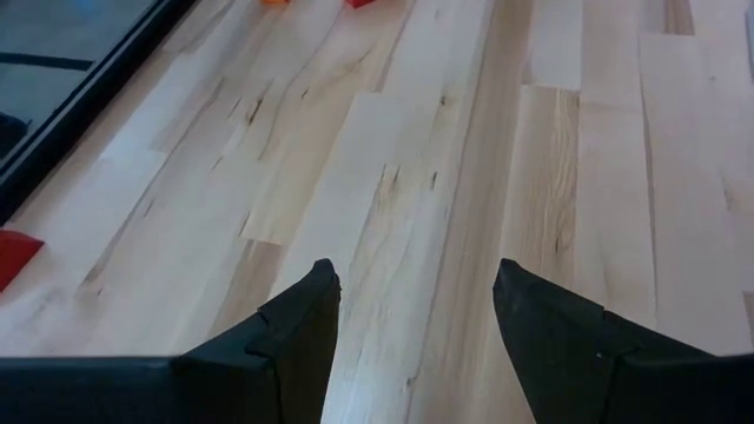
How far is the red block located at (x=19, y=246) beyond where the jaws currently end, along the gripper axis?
roughly 142 millimetres
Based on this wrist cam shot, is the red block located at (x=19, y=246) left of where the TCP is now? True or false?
true
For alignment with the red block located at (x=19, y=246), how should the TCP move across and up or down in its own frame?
262 millimetres left and 55 millimetres down
